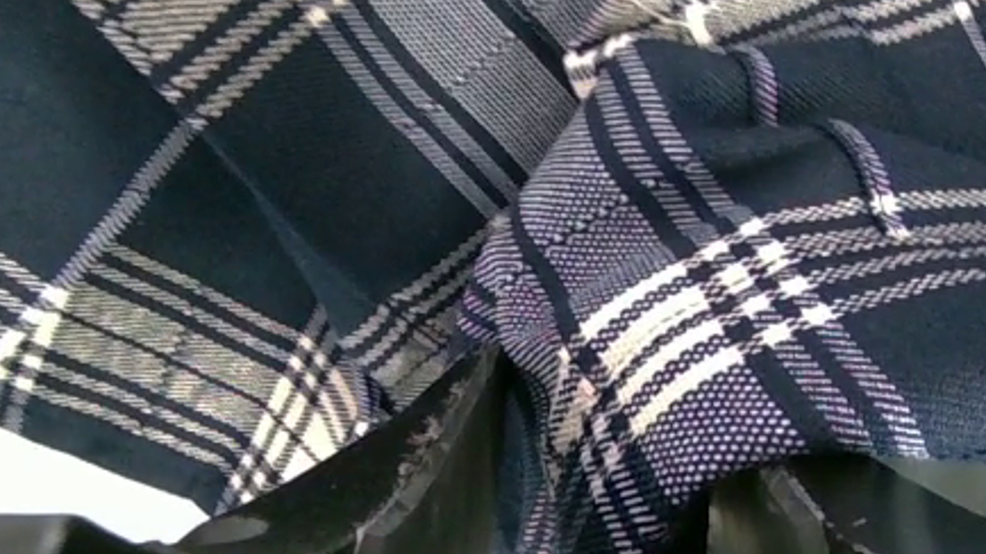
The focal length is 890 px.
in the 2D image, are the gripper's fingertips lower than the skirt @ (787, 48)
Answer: yes
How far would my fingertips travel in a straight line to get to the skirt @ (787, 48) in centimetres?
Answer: 6.9
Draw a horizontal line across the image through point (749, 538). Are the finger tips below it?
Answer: no
